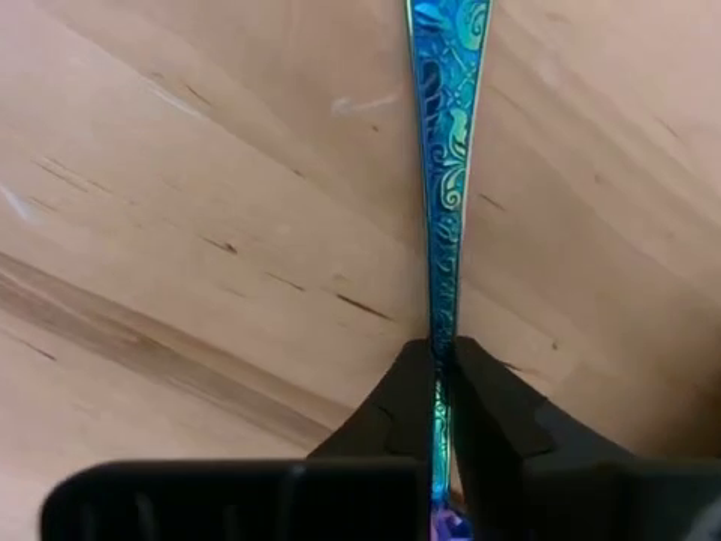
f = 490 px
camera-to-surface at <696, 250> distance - 9.5 cm
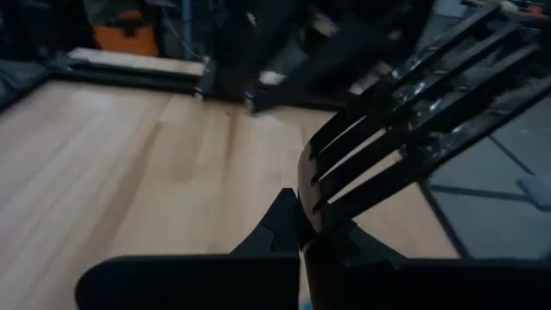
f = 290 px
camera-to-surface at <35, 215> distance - 34.3 cm
